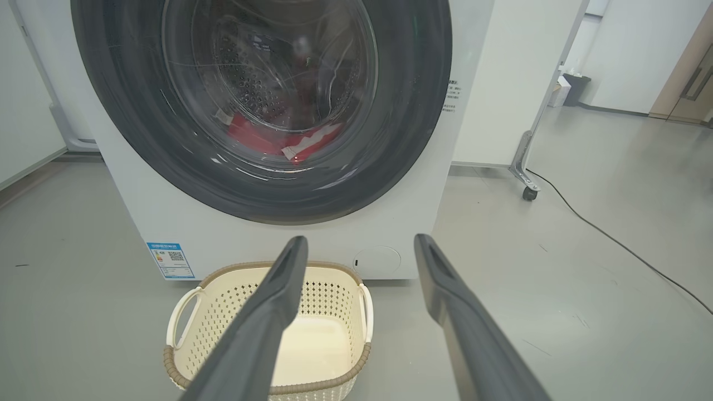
depth offset the washing machine door at (262, 100) relative to the surface at (380, 33) (centimeters): 9.6
depth gap the surface at (653, 184) vs the surface at (492, 271) (centimeters): 50.8
the surface at (632, 133)/the surface at (411, 88) farther from lens: surface at (632, 133)
camera range to the surface at (415, 215) (centimeters): 47.9
depth of the surface at (591, 50) (centimeters): 213.7
